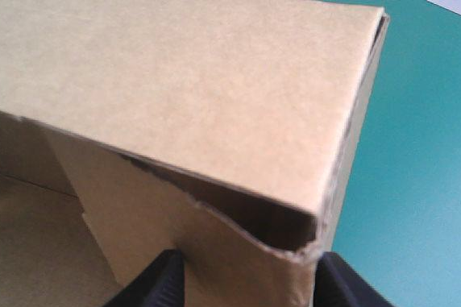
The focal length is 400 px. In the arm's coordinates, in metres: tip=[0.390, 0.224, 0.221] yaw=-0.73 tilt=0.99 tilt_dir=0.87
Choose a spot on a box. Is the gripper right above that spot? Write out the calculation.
Box: at (194, 126)
Spot straight below the gripper: (249, 279)
Error right in the image: about -0.014 m
Error up in the image: about 0.023 m
Image right, in the arm's axes = (cos(yaw), sin(yaw)) = (cos(-0.73), sin(-0.73)) = (0.745, -0.667)
Image up, in the arm's axes = (-sin(yaw), cos(yaw)) = (0.667, 0.745)
Move = error right * image right + error up * image up = -0.014 * (0.745, -0.667) + 0.023 * (0.667, 0.745) = (0.005, 0.026) m
New position = tip + move = (0.390, 0.224) + (0.005, 0.026) = (0.395, 0.250) m
Length of the move = sqrt(0.005^2 + 0.026^2) = 0.026 m
Lined up (within 0.02 m)? 0.026 >= 0.02, so no
